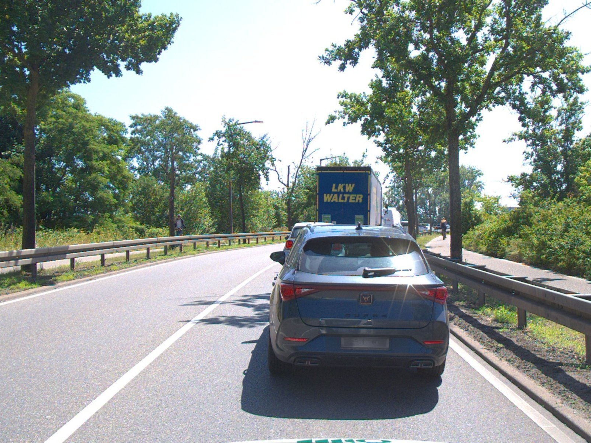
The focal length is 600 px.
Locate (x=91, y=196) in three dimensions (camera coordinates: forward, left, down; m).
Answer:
(42.25, 14.32, -1.67)

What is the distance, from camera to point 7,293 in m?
11.5

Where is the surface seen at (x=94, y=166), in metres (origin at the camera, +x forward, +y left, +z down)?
(41.29, 13.81, -3.62)

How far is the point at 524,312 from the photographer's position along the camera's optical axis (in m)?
7.82

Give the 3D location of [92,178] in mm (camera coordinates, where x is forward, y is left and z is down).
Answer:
(40438, 13588, -2759)

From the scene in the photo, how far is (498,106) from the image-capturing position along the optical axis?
630 inches

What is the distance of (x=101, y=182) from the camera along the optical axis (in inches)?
1590

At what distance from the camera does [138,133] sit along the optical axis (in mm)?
65555

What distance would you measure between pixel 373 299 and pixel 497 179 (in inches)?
908

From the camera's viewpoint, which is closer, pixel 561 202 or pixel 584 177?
pixel 584 177

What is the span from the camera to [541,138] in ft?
78.5

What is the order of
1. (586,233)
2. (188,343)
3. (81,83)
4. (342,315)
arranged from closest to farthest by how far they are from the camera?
(342,315) < (188,343) < (586,233) < (81,83)

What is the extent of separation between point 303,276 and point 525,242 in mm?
16193

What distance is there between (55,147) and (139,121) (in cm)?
2116

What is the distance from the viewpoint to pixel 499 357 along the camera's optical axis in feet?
21.3

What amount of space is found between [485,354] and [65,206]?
1467 inches

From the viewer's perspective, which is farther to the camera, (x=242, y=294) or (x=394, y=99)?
(x=394, y=99)

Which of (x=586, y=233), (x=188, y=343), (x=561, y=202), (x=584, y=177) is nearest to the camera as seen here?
(x=188, y=343)

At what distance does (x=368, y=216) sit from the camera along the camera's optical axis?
91.7 ft

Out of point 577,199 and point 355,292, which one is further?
point 577,199

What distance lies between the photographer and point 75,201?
138ft

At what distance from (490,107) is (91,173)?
32819 millimetres

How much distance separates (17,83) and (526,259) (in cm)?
1518
